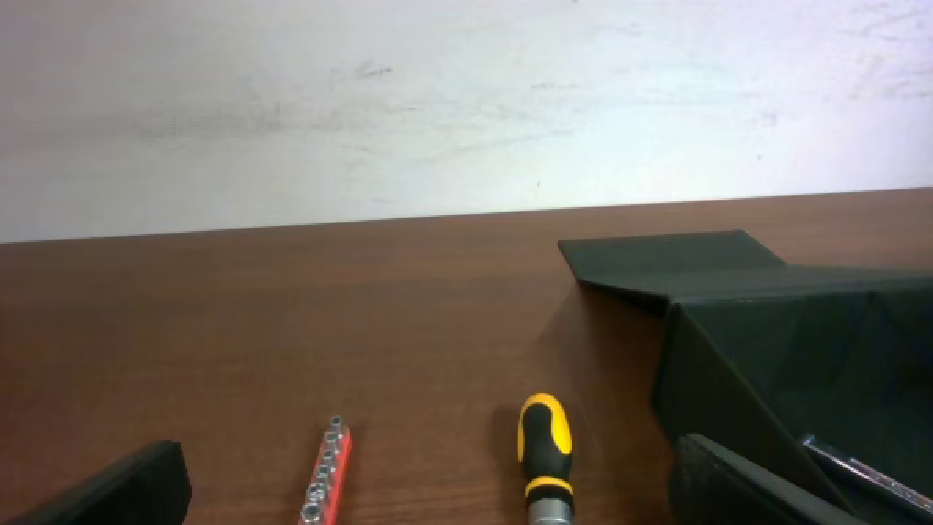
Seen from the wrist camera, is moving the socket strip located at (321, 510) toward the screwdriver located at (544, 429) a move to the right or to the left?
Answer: right
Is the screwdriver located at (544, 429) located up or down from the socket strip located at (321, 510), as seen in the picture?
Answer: up
